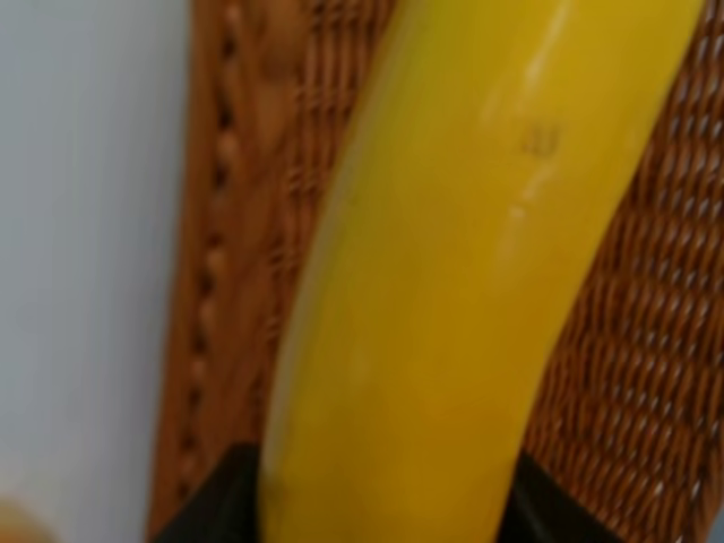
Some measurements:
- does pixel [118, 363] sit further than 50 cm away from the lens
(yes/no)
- no
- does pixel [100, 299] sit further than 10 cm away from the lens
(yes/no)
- yes
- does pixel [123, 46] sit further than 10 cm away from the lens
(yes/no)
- yes
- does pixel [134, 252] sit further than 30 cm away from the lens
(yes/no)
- no
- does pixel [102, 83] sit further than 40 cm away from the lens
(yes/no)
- no
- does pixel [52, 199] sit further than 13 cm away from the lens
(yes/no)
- yes
